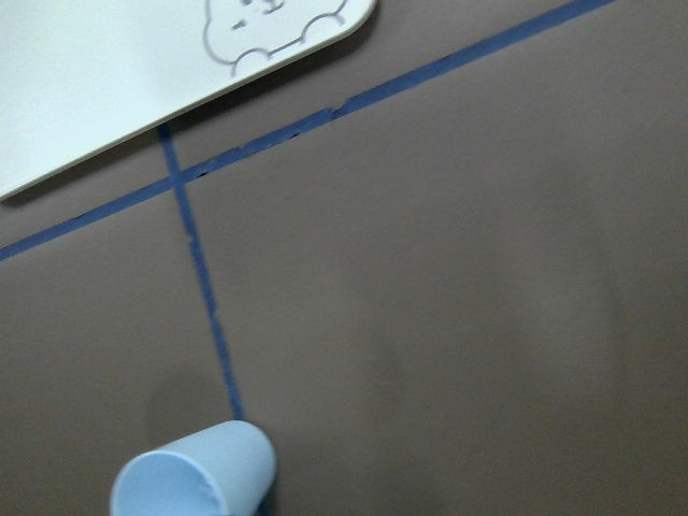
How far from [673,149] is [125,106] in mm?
362

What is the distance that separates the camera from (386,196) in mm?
317

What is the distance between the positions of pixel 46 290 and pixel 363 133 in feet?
0.980

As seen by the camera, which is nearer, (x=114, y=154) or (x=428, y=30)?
(x=428, y=30)

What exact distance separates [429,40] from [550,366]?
8.20 inches

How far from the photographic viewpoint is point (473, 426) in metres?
0.306

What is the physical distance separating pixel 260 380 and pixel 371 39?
241 mm

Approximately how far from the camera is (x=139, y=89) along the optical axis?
1.207ft

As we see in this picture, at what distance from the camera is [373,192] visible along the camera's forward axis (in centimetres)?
32.0

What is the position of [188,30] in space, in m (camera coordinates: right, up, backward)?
(-0.110, 0.159, -0.350)

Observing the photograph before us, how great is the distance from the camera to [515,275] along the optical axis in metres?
0.295

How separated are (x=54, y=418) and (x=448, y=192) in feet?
1.230

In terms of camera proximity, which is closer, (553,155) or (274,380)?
(553,155)

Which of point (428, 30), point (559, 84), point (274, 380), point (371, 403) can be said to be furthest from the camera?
point (274, 380)

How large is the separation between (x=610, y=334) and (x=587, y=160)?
9.9 cm

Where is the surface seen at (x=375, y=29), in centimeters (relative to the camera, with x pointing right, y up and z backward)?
(1.9, 14.3, -31.3)

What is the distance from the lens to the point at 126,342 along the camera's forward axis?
0.394m

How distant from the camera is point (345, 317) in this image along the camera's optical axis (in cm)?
33.0

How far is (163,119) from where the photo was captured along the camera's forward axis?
363mm

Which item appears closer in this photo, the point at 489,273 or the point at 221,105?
the point at 489,273

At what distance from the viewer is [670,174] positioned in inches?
10.51

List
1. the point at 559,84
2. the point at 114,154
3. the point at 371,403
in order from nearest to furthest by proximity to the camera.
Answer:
1. the point at 559,84
2. the point at 371,403
3. the point at 114,154

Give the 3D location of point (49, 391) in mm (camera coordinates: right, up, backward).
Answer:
(-250, -115, -420)
